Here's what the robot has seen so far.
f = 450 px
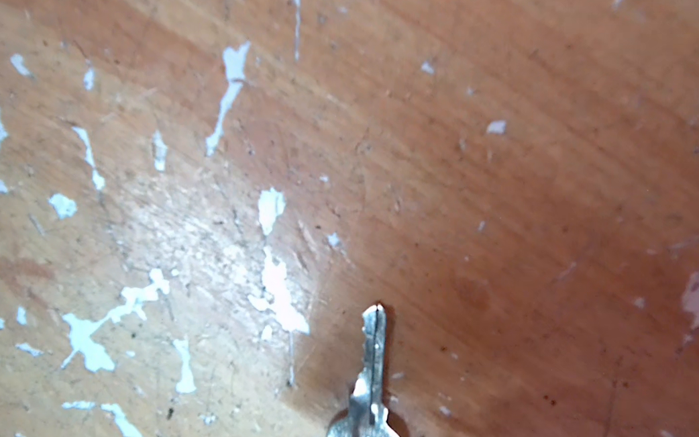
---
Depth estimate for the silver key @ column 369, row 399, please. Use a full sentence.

The depth of the silver key @ column 369, row 399 is 0.107 meters.

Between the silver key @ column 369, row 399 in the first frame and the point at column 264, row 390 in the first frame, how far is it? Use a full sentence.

The silver key @ column 369, row 399 in the first frame lies at a distance from the point at column 264, row 390 in the first frame of about 0.026 meters.

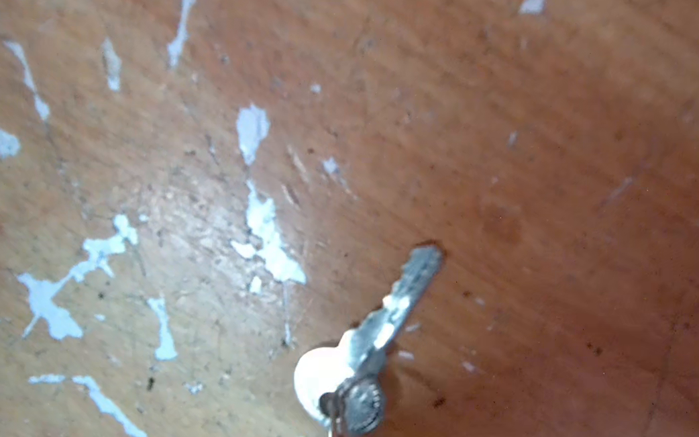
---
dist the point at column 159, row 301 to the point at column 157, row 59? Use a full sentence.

In the real scene, the point at column 159, row 301 and the point at column 157, row 59 are separated by 0.046 meters, point to point.

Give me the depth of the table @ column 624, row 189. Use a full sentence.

From where the picture was taken, the table @ column 624, row 189 is about 0.076 meters away.

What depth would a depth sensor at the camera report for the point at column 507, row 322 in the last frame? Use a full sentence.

The point at column 507, row 322 in the last frame appears at a camera distance of 0.086 meters.

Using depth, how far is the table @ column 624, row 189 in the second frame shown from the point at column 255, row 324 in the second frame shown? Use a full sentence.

The vector from the table @ column 624, row 189 in the second frame shown to the point at column 255, row 324 in the second frame shown has a length of 0.073 meters.

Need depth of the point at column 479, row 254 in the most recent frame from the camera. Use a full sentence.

Looking through the camera, the point at column 479, row 254 in the most recent frame is about 0.083 meters away.

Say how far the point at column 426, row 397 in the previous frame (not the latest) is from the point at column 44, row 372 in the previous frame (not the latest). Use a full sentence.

The point at column 44, row 372 in the previous frame (not the latest) lies at a distance from the point at column 426, row 397 in the previous frame (not the latest) of about 0.103 meters.

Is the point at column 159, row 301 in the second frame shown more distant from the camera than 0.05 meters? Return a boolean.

true

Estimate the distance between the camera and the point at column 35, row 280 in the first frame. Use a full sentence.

In camera coordinates, the point at column 35, row 280 in the first frame has a depth of 0.114 meters.

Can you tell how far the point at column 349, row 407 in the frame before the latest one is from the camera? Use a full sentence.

The image puts the point at column 349, row 407 in the frame before the latest one at a depth of 0.109 meters.

